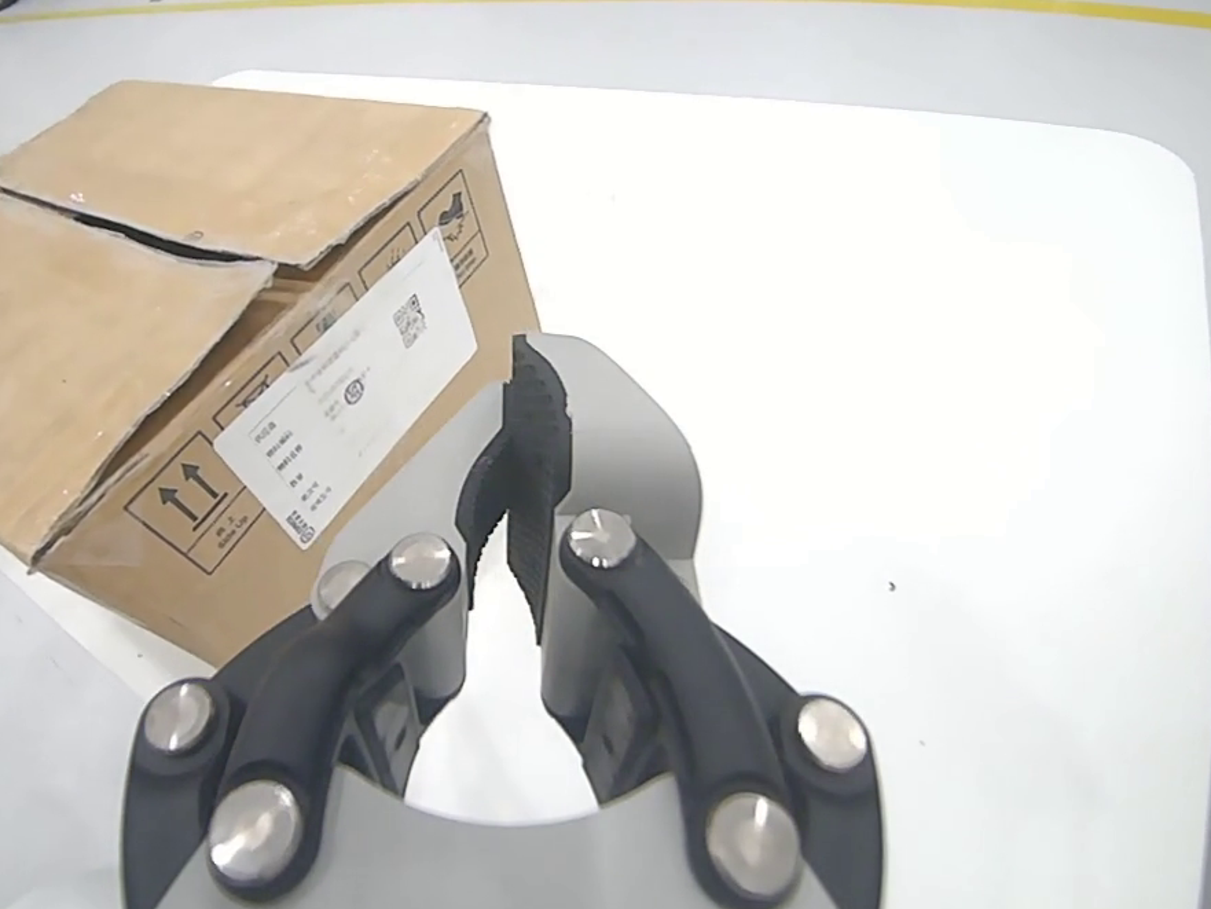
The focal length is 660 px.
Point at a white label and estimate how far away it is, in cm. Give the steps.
Pixel: (340, 410)
Endpoints: (256, 496), (463, 298)
Size in the image = √((463 - 256)² + (496 - 298)²) = 286 px
Physical size ≈ 12.8 cm
Distance from the camera = focal length · physical size / size in the image = 660 · 12.8 / 286 = 29.5 cm
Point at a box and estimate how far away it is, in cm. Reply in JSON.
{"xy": [58, 338], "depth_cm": 25.2}
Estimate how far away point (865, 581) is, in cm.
28.8
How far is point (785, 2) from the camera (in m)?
1.973
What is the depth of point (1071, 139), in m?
0.430
